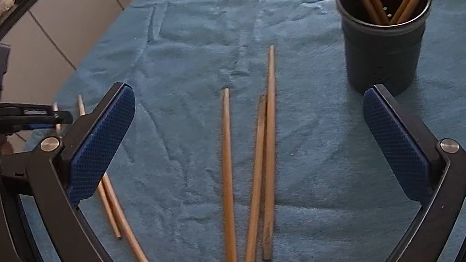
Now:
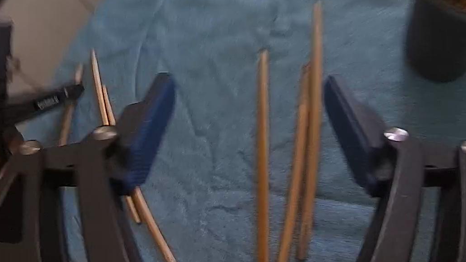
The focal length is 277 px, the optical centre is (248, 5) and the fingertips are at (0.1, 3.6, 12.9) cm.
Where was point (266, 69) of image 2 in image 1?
[228, 101]
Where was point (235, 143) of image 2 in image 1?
[204, 164]
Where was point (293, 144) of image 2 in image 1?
[253, 161]
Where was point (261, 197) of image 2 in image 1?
[227, 207]
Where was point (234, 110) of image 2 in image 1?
[202, 137]
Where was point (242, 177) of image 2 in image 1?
[210, 192]
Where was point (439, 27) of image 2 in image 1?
[370, 50]
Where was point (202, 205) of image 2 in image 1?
[176, 218]
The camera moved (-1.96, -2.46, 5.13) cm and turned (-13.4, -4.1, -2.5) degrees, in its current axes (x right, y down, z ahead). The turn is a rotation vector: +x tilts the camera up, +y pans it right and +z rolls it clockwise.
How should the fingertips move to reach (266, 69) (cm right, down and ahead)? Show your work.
Same point in image 1: (228, 101)
Lens distortion: too large to triangulate
Estimated depth ~ 25.6 cm
Right of the camera ~ 1.8 cm
Down from the camera ~ 6.0 cm
Offset = (right, down, depth) - fingertips = (1.8, 6.0, 25.6) - (0.1, 3.6, 12.9) = (1.7, 2.4, 12.7) cm
If I closed now, would that point be between the fingertips? no
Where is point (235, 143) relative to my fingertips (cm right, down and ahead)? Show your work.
Same point in image 1: (204, 164)
Lens distortion: too large to triangulate
Estimated depth ~ 21.7 cm
Right of the camera ~ -1.0 cm
Down from the camera ~ 11.9 cm
Offset = (right, down, depth) - fingertips = (-1.0, 11.9, 21.7) - (0.1, 3.6, 12.9) = (-1.1, 8.3, 8.8) cm
If I closed now, would that point be between the fingertips? no
